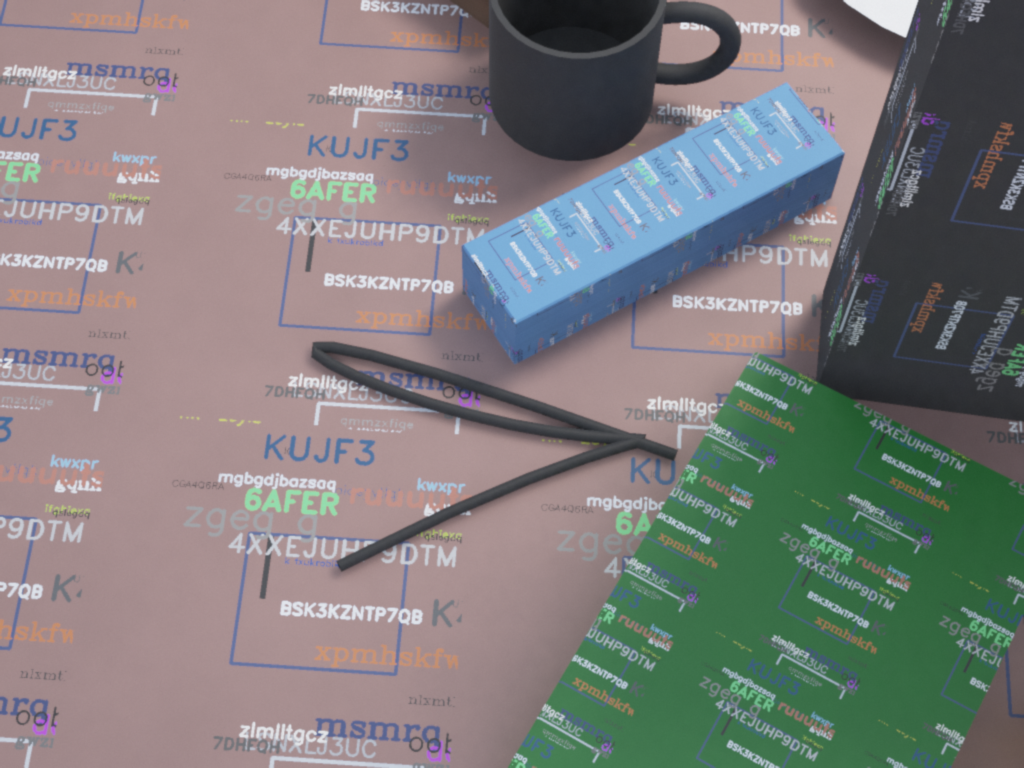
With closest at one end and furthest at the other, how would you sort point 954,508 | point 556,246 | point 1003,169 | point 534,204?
point 1003,169, point 954,508, point 556,246, point 534,204

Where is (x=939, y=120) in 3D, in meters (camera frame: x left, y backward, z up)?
(-0.144, -0.599, 0.089)

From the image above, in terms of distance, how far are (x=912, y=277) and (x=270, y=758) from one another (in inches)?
12.38

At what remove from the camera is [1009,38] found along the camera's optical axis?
0.56 metres

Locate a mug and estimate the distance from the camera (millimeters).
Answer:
(593,85), 787 millimeters

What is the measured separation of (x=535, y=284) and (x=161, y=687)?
228 millimetres

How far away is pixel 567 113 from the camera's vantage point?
2.639 ft

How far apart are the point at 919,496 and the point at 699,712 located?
0.430 ft

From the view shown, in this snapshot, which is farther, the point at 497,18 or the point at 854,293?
the point at 497,18

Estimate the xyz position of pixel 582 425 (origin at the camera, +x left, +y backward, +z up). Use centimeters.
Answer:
(-3.0, -76.9, -1.8)

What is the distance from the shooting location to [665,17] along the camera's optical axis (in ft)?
2.61

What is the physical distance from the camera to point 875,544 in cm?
71.6

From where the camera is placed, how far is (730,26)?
800 mm

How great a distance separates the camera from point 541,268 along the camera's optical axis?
766mm

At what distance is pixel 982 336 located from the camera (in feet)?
2.35

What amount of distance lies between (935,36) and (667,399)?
0.814ft

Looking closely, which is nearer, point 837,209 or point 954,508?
point 954,508

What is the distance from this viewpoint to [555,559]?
74.5 cm
